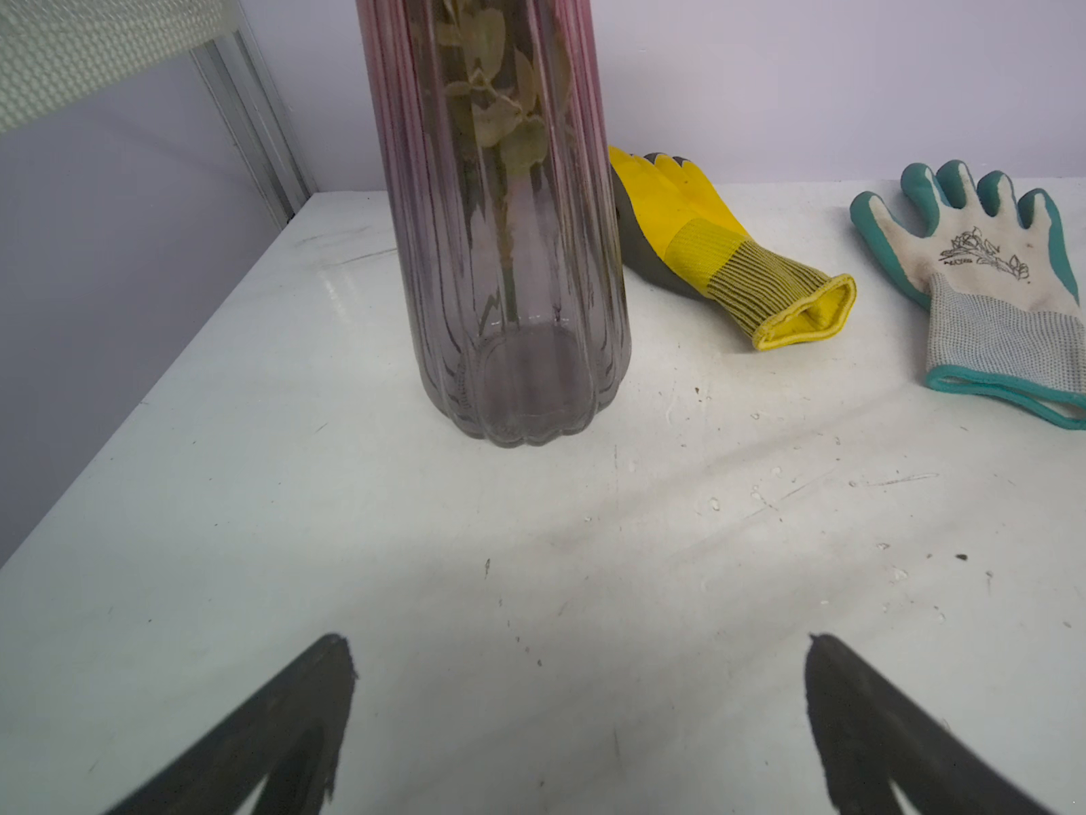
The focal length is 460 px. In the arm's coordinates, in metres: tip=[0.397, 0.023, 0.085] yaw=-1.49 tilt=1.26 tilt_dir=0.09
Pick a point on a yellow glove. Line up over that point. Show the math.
Yellow glove: at (732, 255)
Spot straight below the gripper: (594, 740)
Gap right in the image: about 0.084 m
Gap up in the image: about 0.202 m
Image right, in the arm's axes = (cos(yaw), sin(yaw)) = (cos(-1.49), sin(-1.49)) = (0.081, -0.997)
Image up, in the arm's axes = (-sin(yaw), cos(yaw)) = (0.997, 0.081)
Move = gap right * image right + gap up * image up = 0.084 * (0.081, -0.997) + 0.202 * (0.997, 0.081) = (0.208, -0.067) m
New position = tip + move = (0.397, 0.023) + (0.208, -0.067) = (0.605, -0.044) m
Length of the move = sqrt(0.208^2 + (-0.067)^2) = 0.219 m
Lined up before the move (within 0.02 m)? 0.219 >= 0.02, so no
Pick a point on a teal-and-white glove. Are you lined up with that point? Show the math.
Teal-and-white glove: at (986, 290)
Spot straight below the gripper: (594, 740)
Gap right in the image: about 0.225 m
Gap up in the image: about 0.189 m
Image right, in the arm's axes = (cos(yaw), sin(yaw)) = (cos(-1.49), sin(-1.49)) = (0.081, -0.997)
Image up, in the arm's axes = (-sin(yaw), cos(yaw)) = (0.997, 0.081)
Move = gap right * image right + gap up * image up = 0.225 * (0.081, -0.997) + 0.189 * (0.997, 0.081) = (0.207, -0.209) m
New position = tip + move = (0.397, 0.023) + (0.207, -0.209) = (0.604, -0.186) m
Length of the move = sqrt(0.207^2 + (-0.209)^2) = 0.294 m
Lined up (within 0.02 m)? 0.294 >= 0.02, so no
